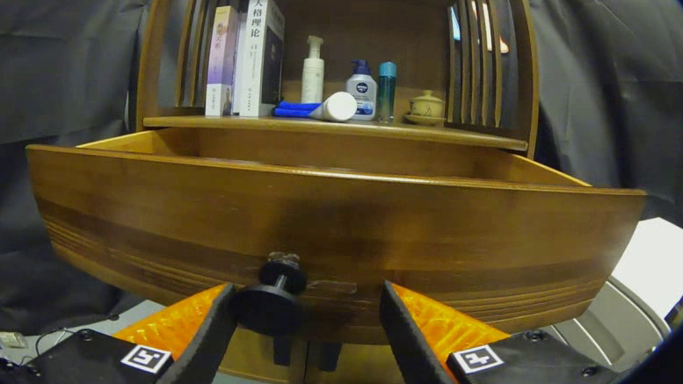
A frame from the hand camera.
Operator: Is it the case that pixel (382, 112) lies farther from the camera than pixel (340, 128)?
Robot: yes
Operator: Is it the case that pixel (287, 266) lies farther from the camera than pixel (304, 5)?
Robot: no
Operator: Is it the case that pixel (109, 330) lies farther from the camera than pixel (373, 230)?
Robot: yes
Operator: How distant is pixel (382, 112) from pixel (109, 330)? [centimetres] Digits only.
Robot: 112.2
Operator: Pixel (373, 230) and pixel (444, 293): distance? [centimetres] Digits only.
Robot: 6.8
